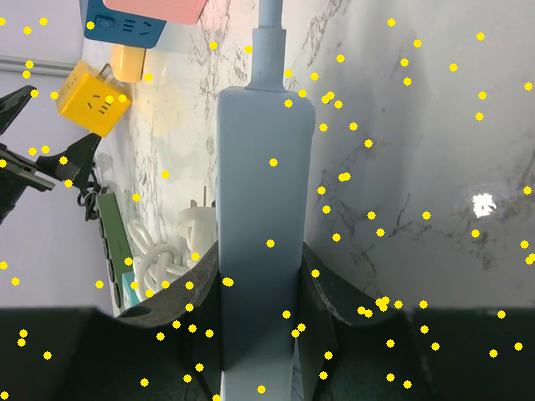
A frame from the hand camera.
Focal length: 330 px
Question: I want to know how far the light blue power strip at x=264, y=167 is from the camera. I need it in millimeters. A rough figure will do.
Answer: Maybe 92 millimetres.

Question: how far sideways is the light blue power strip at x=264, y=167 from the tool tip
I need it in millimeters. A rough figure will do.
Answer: Approximately 1 millimetre to the right.

